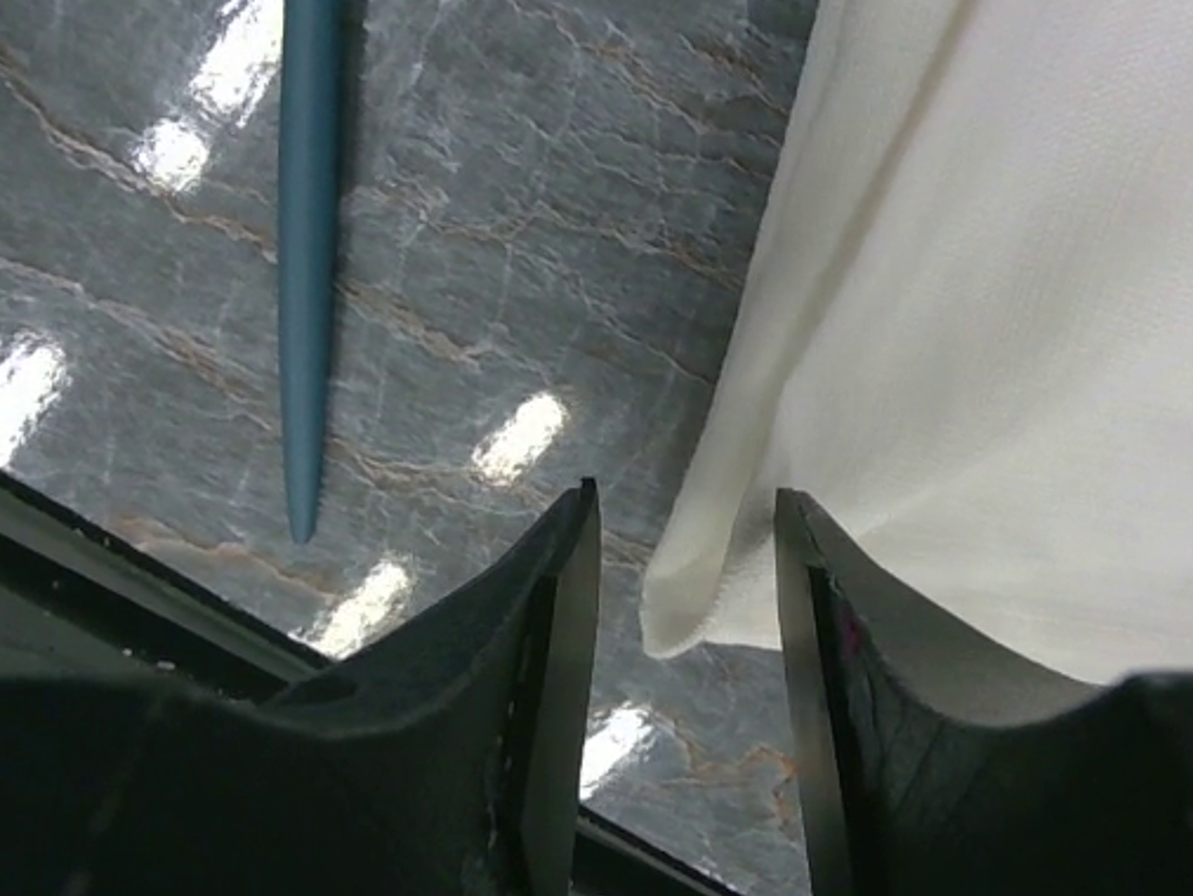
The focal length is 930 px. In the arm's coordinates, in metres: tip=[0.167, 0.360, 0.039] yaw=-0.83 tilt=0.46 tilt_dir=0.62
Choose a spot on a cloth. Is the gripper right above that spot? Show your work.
Cloth: pixel (1097, 331)
Spot straight below the gripper: (679, 433)
Offset right in the image: about 0.075 m
Offset up in the image: about 0.021 m
Image right, in the arm's axes = (cos(yaw), sin(yaw)) = (cos(-0.83), sin(-0.83)) = (0.675, -0.738)
Image up, in the arm's axes = (-sin(yaw), cos(yaw)) = (0.738, 0.675)
Move = offset right * image right + offset up * image up = 0.075 * (0.675, -0.738) + 0.021 * (0.738, 0.675) = (0.066, -0.041) m
Goal = tip + move = (0.167, 0.360) + (0.066, -0.041) = (0.233, 0.319) m
Distance to move = sqrt(0.066^2 + (-0.041)^2) = 0.078 m
Lined up (within 0.02 m)? 0.078 >= 0.02, so no
